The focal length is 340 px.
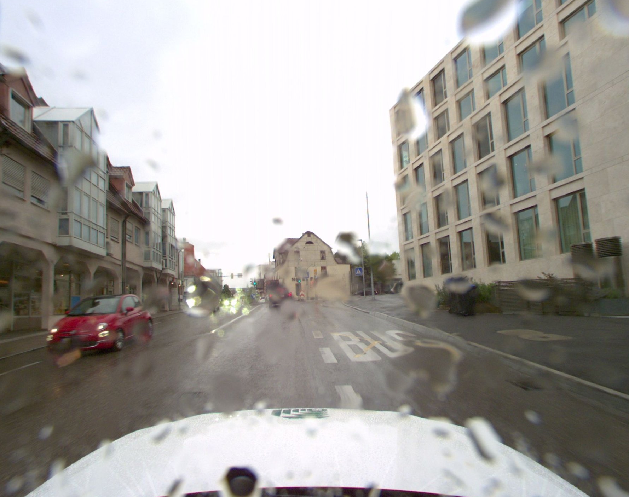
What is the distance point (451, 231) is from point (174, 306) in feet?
85.5

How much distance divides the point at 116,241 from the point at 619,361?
71.3 feet

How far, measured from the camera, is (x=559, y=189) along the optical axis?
20.5 metres

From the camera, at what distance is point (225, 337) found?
961 cm

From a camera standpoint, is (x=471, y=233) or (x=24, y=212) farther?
(x=471, y=233)

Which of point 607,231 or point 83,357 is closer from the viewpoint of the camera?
point 83,357

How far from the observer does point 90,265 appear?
16.7 metres

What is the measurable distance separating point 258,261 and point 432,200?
17.6 metres

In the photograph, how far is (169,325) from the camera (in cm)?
1473

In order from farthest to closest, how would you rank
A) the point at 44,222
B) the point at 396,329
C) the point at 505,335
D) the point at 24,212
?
the point at 44,222 → the point at 24,212 → the point at 396,329 → the point at 505,335

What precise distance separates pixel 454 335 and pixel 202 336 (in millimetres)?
7092

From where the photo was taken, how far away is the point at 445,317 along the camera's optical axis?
1178 centimetres

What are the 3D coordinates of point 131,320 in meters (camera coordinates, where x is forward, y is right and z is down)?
(9.34, -5.24, 2.04)

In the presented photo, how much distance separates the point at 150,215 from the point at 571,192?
85.9 ft

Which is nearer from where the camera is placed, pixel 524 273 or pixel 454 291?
pixel 454 291

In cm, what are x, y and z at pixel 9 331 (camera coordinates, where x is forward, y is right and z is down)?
(1359, -1303, 349)

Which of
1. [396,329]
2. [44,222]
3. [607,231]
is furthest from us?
[607,231]

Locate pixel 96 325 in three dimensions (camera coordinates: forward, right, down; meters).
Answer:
(8.33, -5.62, 1.97)

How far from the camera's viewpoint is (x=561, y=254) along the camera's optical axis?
20.1m

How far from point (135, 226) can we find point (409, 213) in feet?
85.1

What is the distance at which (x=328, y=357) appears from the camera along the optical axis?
271 inches

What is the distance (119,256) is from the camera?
1990cm

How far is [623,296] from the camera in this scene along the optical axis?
16037mm
